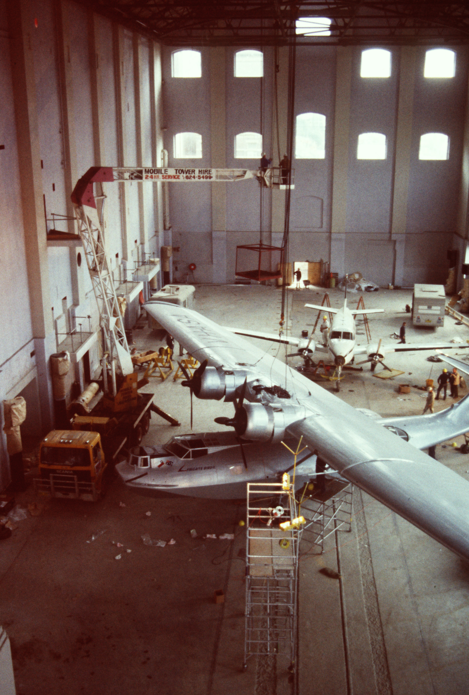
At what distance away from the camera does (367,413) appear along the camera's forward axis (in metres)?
19.6

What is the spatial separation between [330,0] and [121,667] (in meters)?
36.5

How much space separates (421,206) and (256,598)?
3467 cm

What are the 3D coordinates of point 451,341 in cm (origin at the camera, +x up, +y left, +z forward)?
(33, -1131, 3200)

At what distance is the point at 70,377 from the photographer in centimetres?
2308

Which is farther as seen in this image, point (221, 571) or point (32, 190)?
point (32, 190)

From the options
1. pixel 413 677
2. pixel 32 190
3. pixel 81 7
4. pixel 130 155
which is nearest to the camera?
pixel 413 677

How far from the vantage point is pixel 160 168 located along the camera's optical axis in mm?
26258

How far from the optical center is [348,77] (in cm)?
4024

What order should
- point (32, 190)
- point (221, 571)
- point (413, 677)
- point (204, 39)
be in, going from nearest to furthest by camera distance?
point (413, 677), point (221, 571), point (32, 190), point (204, 39)

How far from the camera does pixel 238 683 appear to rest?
1165cm

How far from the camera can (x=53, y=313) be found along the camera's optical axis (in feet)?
72.7

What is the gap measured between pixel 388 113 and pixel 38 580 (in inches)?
1445

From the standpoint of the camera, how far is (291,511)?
520 inches

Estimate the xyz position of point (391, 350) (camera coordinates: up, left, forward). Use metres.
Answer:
(-0.15, -7.07, 27.70)

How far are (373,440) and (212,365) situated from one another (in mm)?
6181

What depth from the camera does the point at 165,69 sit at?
136 ft

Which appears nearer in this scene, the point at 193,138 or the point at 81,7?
the point at 81,7

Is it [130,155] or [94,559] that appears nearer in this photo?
[94,559]

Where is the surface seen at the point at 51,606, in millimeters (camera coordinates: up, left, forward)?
(-5768, 4064, 13657)

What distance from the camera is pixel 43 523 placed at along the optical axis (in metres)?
16.6

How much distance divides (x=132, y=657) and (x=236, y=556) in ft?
12.9

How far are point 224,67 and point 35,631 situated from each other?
37.1 meters
